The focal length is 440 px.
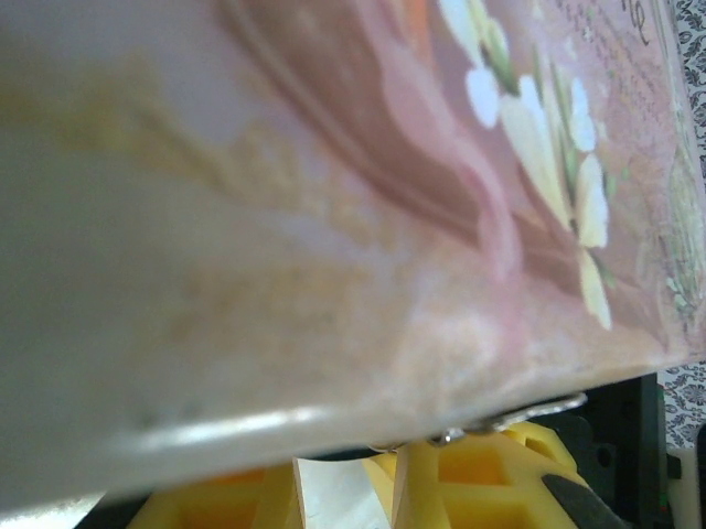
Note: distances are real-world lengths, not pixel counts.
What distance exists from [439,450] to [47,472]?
0.059m

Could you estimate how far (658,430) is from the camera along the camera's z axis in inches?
5.75

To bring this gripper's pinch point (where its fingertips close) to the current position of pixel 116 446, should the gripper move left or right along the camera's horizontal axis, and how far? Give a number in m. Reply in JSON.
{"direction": "left", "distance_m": 0.017}

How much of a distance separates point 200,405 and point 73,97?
1.02 inches

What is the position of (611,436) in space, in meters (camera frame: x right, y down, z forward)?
(0.091, 0.058, 0.147)

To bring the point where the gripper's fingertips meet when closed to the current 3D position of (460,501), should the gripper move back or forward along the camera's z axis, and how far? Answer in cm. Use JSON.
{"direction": "back", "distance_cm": 3.5}

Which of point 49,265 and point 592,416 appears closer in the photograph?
point 49,265

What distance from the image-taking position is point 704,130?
1.659 ft

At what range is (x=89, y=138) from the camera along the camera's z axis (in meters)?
0.033

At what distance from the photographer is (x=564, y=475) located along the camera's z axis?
6.3cm

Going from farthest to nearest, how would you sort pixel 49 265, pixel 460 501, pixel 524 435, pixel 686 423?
pixel 686 423
pixel 524 435
pixel 460 501
pixel 49 265

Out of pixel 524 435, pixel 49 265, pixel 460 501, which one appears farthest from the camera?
pixel 524 435

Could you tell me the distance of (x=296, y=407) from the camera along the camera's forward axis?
0.131 feet

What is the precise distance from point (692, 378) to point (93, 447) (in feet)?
2.399

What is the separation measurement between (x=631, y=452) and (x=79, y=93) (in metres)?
0.174

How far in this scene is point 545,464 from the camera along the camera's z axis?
6.6 centimetres

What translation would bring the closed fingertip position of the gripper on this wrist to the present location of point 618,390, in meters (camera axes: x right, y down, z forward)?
(0.095, 0.009, 0.058)

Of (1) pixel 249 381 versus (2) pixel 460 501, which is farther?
(2) pixel 460 501

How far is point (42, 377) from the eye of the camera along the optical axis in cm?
3.0

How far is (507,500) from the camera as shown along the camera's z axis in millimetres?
57

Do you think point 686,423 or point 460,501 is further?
point 686,423

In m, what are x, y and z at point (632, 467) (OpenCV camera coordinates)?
(0.093, 0.065, 0.139)

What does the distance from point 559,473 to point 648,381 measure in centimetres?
11.3

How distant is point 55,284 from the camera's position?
0.031m

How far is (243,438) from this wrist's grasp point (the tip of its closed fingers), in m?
0.061

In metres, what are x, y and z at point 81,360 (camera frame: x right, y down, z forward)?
(-0.019, 0.007, 0.031)
